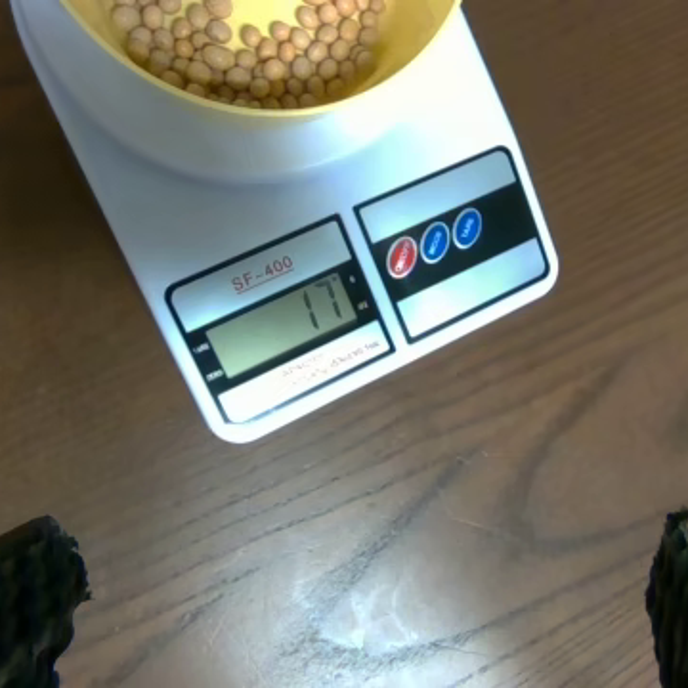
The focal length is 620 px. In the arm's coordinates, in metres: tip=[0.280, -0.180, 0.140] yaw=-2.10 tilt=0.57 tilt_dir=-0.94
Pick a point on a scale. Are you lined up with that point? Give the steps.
Scale: at (320, 274)
Going straight down, the gripper lands at: (271, 454)
Gap right in the image: about 0.014 m
Gap up in the image: about 0.066 m
Image right, in the arm's axes = (cos(yaw), sin(yaw)) = (cos(-2.10), sin(-2.10)) = (-0.505, -0.863)
Image up, in the arm's axes = (-sin(yaw), cos(yaw)) = (0.863, -0.505)
Move = gap right * image right + gap up * image up = 0.014 * (-0.505, -0.863) + 0.066 * (0.863, -0.505) = (0.050, -0.045) m
Goal = tip + move = (0.280, -0.180) + (0.050, -0.045) = (0.330, -0.225) m
Length of the move = sqrt(0.050^2 + (-0.045)^2) = 0.067 m
Lined up (within 0.02 m)? 0.067 >= 0.02, so no
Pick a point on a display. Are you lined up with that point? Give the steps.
Display: at (312, 312)
Going straight down, the gripper lands at: (271, 454)
Gap right in the image: about 0.012 m
Gap up in the image: about 0.052 m
Image right, in the arm's axes = (cos(yaw), sin(yaw)) = (cos(-2.10), sin(-2.10)) = (-0.505, -0.863)
Image up, in the arm's axes = (-sin(yaw), cos(yaw)) = (0.863, -0.505)
Move = gap right * image right + gap up * image up = 0.012 * (-0.505, -0.863) + 0.052 * (0.863, -0.505) = (0.039, -0.037) m
Goal = tip + move = (0.280, -0.180) + (0.039, -0.037) = (0.319, -0.217) m
Length of the move = sqrt(0.039^2 + (-0.037)^2) = 0.054 m
Lined up (within 0.02 m)? 0.054 >= 0.02, so no
